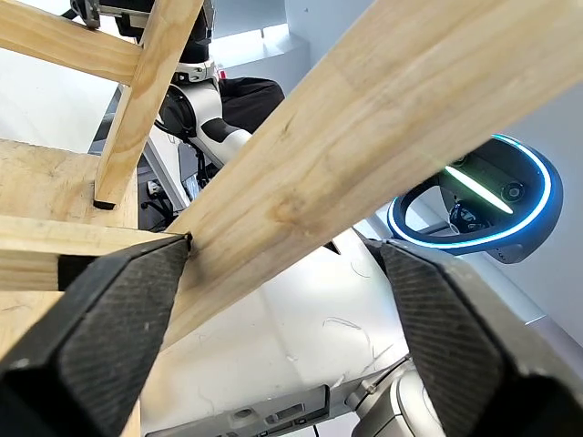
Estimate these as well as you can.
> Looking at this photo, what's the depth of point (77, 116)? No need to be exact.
about 0.45 m
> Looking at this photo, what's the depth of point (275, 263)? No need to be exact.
about 0.09 m
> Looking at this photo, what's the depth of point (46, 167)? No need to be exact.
about 0.24 m
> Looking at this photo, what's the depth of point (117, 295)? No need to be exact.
about 0.06 m
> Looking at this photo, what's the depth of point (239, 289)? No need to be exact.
about 0.10 m
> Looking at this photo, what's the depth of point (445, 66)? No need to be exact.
about 0.06 m
